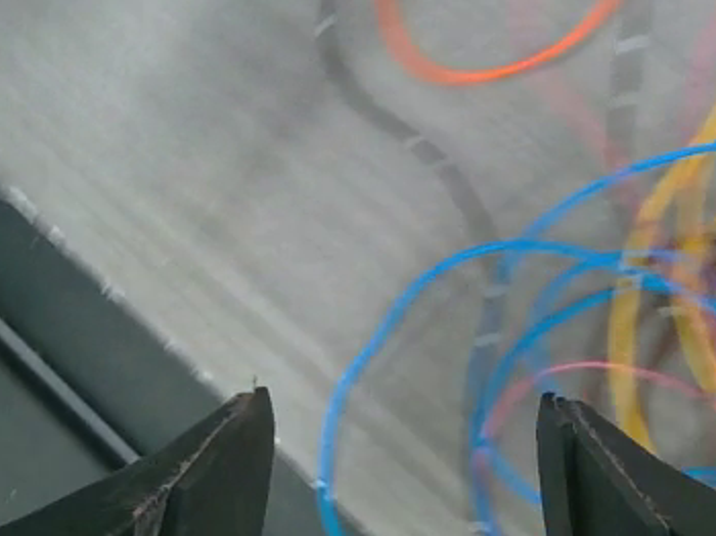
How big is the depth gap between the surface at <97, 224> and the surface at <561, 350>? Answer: approx. 0.03 m
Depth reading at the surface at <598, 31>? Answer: approx. 0.23 m
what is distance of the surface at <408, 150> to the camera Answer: approx. 0.24 m
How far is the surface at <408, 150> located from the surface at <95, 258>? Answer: approx. 0.10 m
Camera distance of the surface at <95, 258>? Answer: approx. 0.26 m
